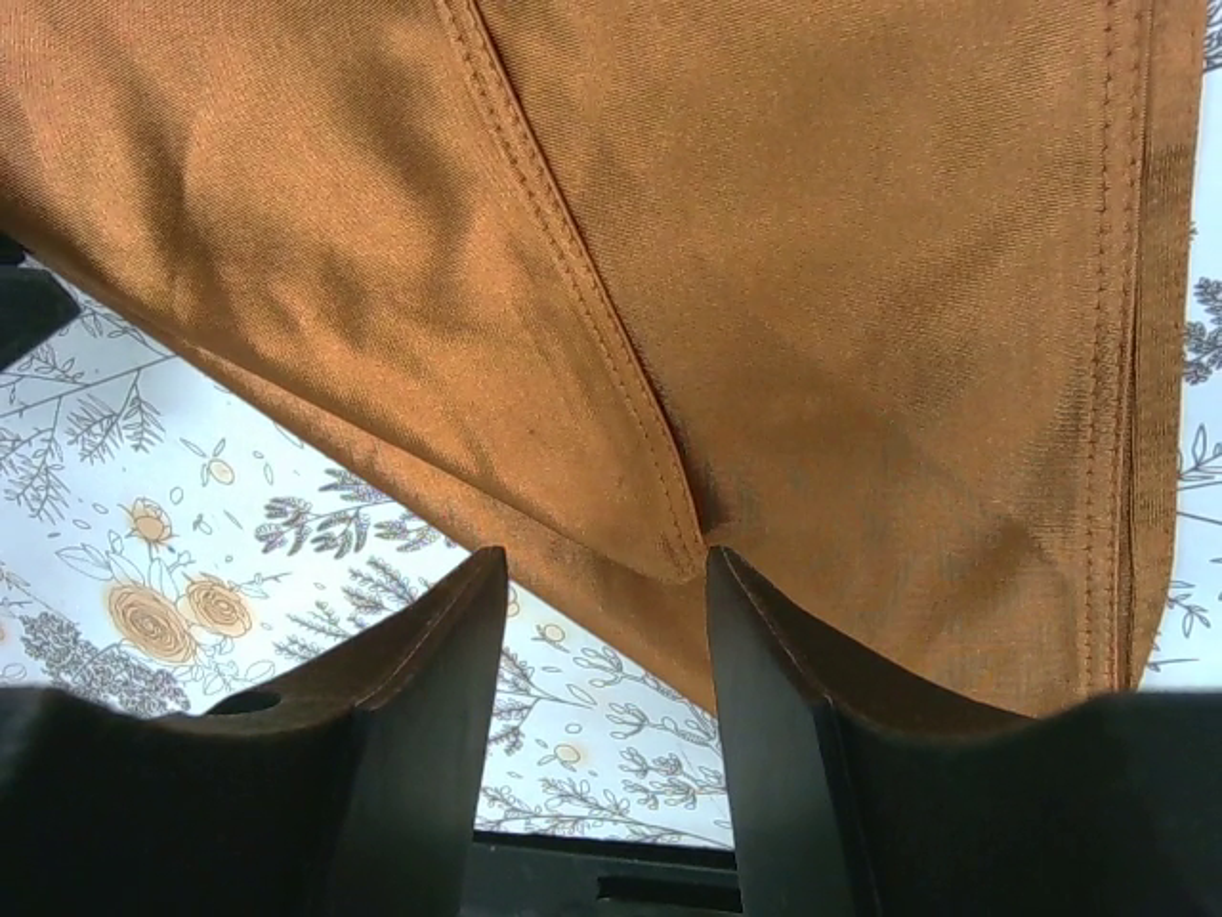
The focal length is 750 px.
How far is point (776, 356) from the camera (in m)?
0.169
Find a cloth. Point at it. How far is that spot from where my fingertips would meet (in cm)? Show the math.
Where the fingertips would meet: at (604, 563), depth ≈ 14.9 cm
Cloth: at (638, 285), depth ≈ 17.1 cm
Forward = object depth - fingertip depth = 17.1 - 14.9 = 2.2 cm
Right of the fingertips ≈ 0.7 cm
Down from the fingertips ≈ -6.0 cm
Straight-line distance = √(forward² + right² + down²) = √(2.2² + 0.7² + (-6.0)²) = 6.4 cm
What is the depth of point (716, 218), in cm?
15.9
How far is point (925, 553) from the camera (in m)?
0.183
